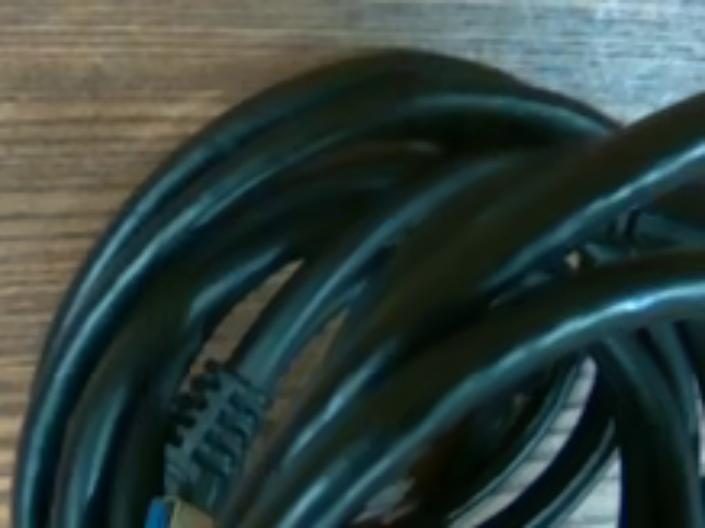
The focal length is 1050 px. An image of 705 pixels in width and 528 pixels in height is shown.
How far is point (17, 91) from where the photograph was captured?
0.136 m

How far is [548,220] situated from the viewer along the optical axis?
0.309ft

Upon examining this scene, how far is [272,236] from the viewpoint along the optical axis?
5.31 inches

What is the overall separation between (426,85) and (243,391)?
0.159ft

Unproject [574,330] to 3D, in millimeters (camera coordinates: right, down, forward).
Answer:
(18, 6, 91)

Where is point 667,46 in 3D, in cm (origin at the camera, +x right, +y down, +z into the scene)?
(4.8, -3.3, 17.3)

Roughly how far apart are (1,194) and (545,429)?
0.091 meters

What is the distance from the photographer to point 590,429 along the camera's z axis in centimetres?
16.6

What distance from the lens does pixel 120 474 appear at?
4.91 inches

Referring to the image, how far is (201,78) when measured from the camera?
0.476ft

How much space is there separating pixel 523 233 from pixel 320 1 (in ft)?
0.220

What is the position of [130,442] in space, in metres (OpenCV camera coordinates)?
(-0.028, 0.022, 0.126)

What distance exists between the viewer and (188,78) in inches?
5.68

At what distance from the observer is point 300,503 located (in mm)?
79

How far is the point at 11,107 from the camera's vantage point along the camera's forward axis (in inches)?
5.36
